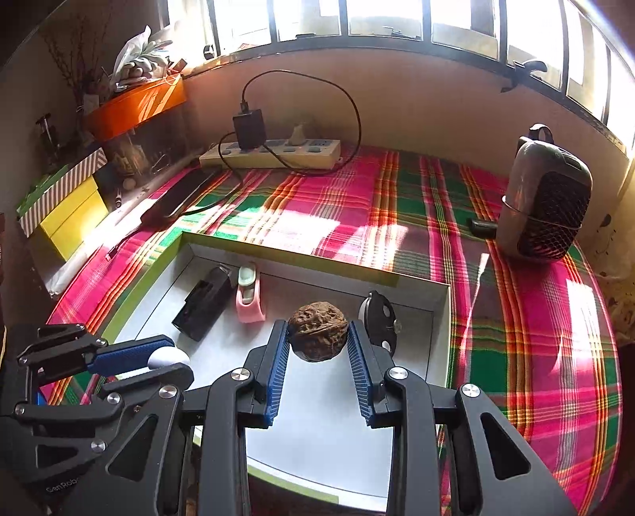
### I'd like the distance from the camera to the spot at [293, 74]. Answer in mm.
~353 mm.

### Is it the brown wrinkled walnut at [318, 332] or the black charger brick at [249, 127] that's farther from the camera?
The black charger brick.

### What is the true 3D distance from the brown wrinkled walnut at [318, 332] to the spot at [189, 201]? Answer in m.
~0.30 m.

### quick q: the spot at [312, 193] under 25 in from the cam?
Yes.

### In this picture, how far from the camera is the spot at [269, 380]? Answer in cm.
~8 cm.

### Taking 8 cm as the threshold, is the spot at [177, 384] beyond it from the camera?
Yes.

